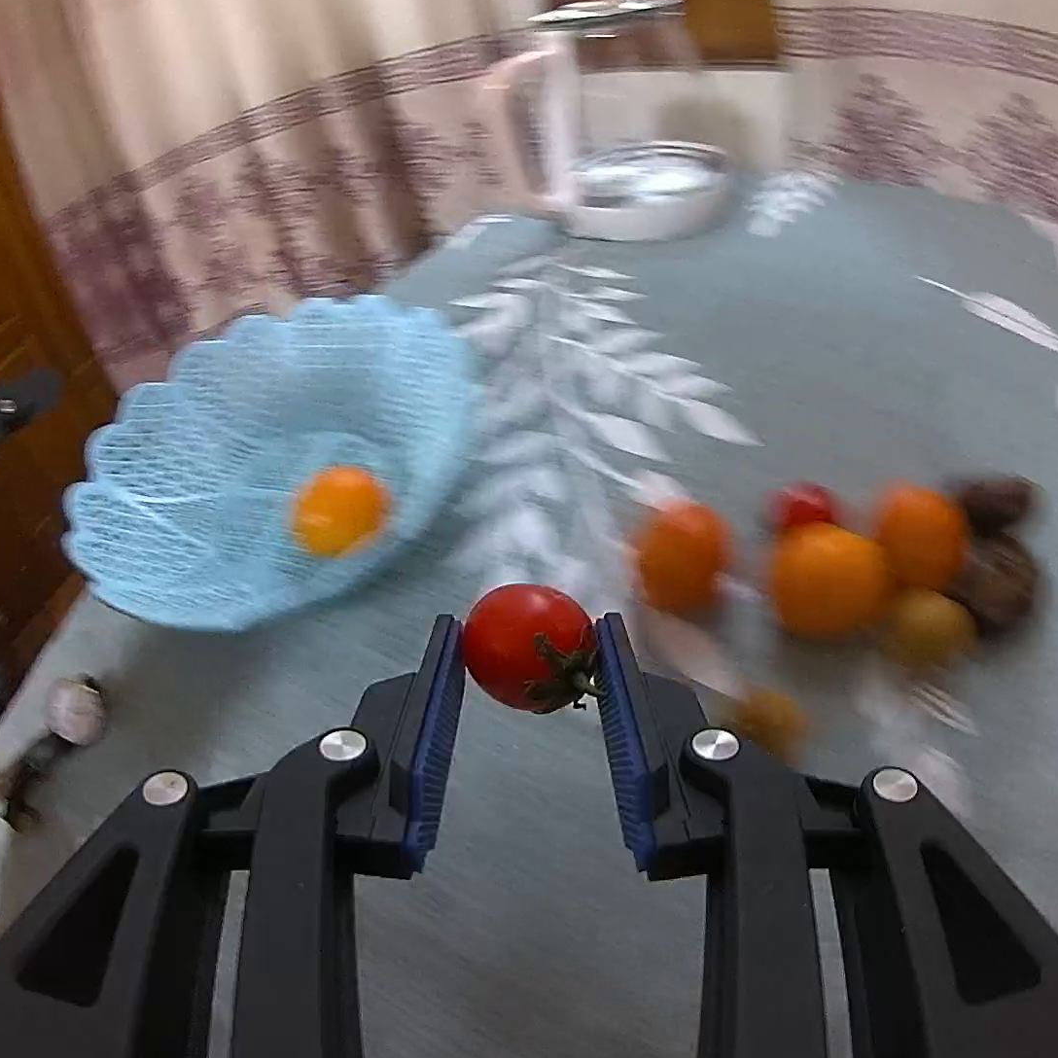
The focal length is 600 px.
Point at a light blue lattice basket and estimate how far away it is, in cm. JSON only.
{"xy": [180, 519], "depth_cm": 28.6}
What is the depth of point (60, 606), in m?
1.386
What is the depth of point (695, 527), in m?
0.199
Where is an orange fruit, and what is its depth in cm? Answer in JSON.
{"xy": [828, 585], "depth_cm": 17.3}
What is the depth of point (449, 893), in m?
0.153
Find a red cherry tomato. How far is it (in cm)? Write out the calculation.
Location: (531, 655)
Edge pixels: (529, 584), (529, 710)
Size in pixels = 710 - 584 = 126 px
True size ≈ 2.4 cm
Depth = focal length × true size / size in pixels = 600 × 2.4 / 126 = 11.4 cm
